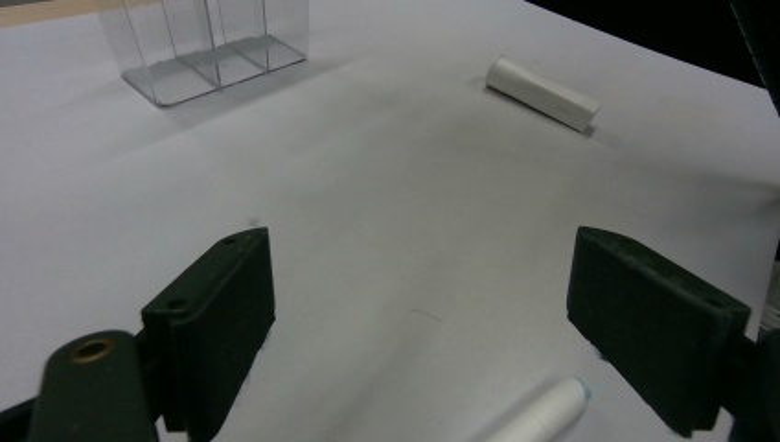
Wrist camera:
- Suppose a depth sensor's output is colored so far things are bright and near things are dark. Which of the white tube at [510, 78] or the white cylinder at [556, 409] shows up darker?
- The white cylinder.
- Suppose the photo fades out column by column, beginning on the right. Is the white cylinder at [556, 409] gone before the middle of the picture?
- Yes.
